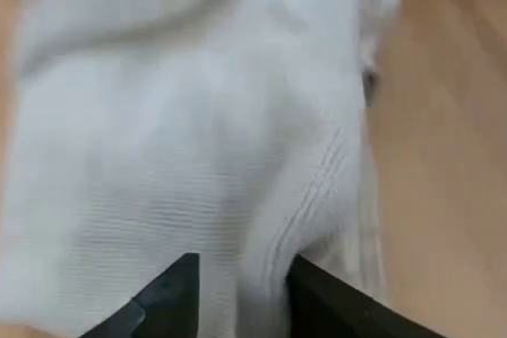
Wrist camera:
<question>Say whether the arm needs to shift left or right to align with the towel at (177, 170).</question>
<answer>Left, I think.</answer>
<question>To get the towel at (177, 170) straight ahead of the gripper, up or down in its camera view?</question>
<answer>Up, in the image.</answer>
